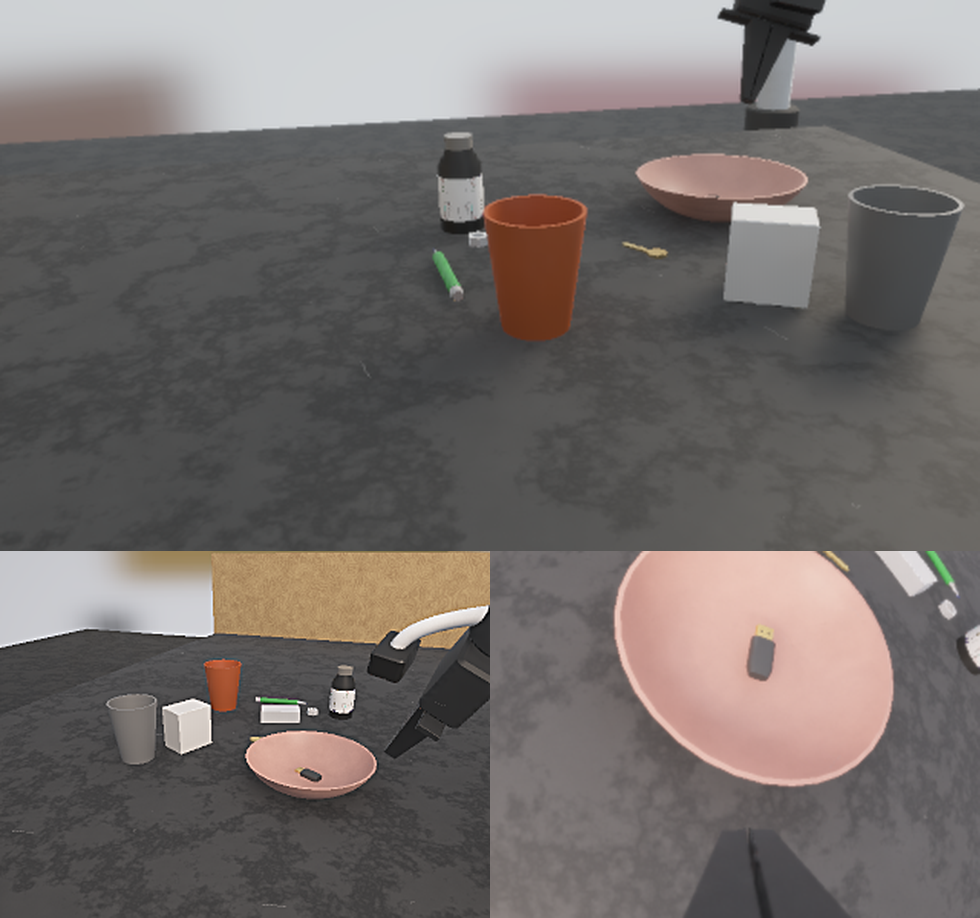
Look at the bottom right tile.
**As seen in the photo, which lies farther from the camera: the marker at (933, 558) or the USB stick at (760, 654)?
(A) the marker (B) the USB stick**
A

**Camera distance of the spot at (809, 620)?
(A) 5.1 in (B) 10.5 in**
B

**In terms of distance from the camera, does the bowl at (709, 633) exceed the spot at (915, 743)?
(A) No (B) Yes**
A

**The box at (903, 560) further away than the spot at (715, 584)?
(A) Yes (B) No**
A

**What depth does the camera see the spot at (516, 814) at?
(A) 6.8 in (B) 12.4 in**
A

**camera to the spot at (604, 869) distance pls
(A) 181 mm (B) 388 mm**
A

